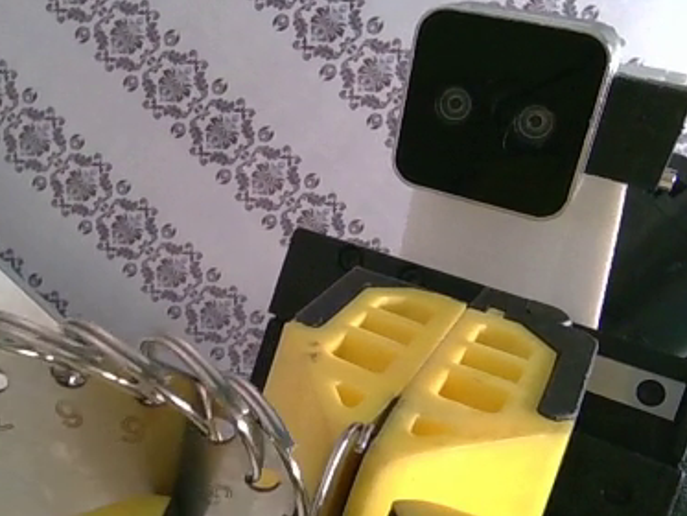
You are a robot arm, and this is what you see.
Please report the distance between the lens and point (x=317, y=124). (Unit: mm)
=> 655
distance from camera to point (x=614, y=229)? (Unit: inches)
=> 7.0
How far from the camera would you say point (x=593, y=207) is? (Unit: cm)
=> 17.3
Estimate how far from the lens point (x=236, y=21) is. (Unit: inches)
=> 24.8
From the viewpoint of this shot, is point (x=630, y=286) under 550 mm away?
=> yes
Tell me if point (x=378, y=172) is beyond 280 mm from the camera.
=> yes
